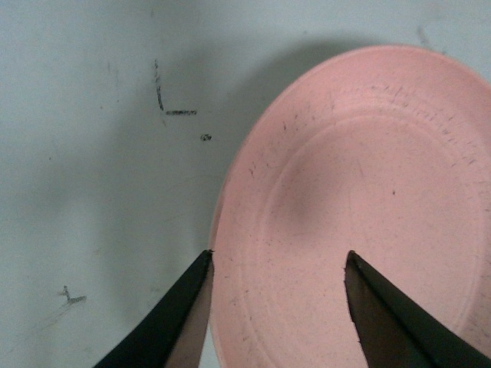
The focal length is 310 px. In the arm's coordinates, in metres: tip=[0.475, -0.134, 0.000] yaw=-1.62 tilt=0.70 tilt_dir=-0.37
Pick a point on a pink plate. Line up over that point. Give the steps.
Pink plate: pixel (367, 160)
Spot straight below the gripper: (233, 244)
Gap right in the picture ≈ 0.084 m
Gap up in the picture ≈ 0.051 m
Picture right, in the arm's axes = (cos(yaw), sin(yaw)) = (cos(-1.62), sin(-1.62)) = (-0.049, -0.999)
Picture up, in the arm's axes = (-sin(yaw), cos(yaw)) = (0.999, -0.049)
Move = gap right × picture right + gap up × picture up = 0.084 × (-0.049, -0.999) + 0.051 × (0.999, -0.049) = (0.047, -0.086) m
Target = tip + move = (0.475, -0.134) + (0.047, -0.086) = (0.522, -0.220) m
Length of the move = √(0.047² + (-0.086)²) = 0.098 m
Lined up to begin with (within 0.02 m)? 0.098 ≥ 0.02, so no
